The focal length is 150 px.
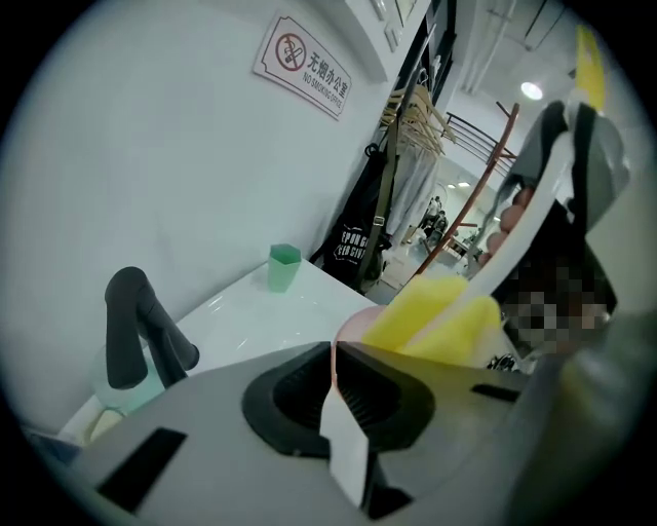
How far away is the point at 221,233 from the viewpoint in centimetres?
23.7

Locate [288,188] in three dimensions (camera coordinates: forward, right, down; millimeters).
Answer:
(322, -90, -169)

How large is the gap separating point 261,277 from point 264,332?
0.416 ft

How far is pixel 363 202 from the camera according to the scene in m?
0.48

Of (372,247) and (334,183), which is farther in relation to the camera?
(372,247)

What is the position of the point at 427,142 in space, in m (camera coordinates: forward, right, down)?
(0.640, 0.545, -0.673)

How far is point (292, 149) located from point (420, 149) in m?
0.95

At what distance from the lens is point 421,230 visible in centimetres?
326.0

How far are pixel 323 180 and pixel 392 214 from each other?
2.557 ft

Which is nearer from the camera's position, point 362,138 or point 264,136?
point 264,136

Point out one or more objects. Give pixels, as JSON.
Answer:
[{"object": "pale pink cup", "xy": [351, 327]}]

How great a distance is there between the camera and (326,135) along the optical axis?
1.024 ft

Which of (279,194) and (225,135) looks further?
(279,194)

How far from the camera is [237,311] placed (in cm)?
26.4

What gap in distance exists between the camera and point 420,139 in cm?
64.9

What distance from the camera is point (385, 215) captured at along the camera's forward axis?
1.643ft

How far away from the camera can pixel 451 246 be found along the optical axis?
374.1 centimetres

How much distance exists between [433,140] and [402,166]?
291 millimetres
